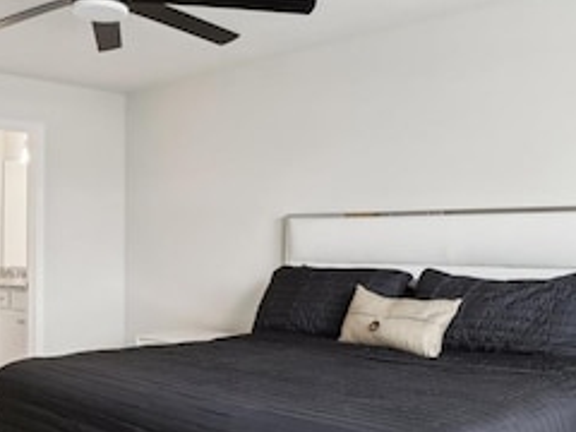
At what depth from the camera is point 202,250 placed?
5.26 metres

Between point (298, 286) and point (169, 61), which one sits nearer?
point (298, 286)

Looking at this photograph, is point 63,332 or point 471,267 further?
point 63,332

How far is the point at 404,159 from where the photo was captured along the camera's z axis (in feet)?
13.9

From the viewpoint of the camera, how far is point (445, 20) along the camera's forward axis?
4.07 m

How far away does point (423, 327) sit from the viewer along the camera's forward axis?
10.9 ft

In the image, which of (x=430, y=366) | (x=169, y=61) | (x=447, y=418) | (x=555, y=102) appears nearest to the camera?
(x=447, y=418)

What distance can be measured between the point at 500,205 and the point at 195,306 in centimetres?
232

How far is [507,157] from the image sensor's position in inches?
152

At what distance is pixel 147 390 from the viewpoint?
2.41 meters

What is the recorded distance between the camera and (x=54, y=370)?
273 centimetres

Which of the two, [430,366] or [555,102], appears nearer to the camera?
[430,366]

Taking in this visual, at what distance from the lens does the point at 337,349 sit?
3.48 m

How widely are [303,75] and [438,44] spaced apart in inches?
36.3

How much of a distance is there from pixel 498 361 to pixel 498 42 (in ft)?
5.46

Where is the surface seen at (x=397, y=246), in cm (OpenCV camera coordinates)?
(58, 17, 415)

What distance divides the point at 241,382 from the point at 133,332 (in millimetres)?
3329

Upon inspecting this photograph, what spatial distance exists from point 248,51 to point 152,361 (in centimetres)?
238

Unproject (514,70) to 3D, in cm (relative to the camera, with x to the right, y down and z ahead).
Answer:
(109, -70, 385)

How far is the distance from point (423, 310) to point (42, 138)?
3.12 metres

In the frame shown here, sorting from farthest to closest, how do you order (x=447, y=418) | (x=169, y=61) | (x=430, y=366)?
(x=169, y=61), (x=430, y=366), (x=447, y=418)

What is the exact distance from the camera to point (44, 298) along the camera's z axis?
5.24 m

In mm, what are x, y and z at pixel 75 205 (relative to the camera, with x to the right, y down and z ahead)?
(-1585, -72, 5469)
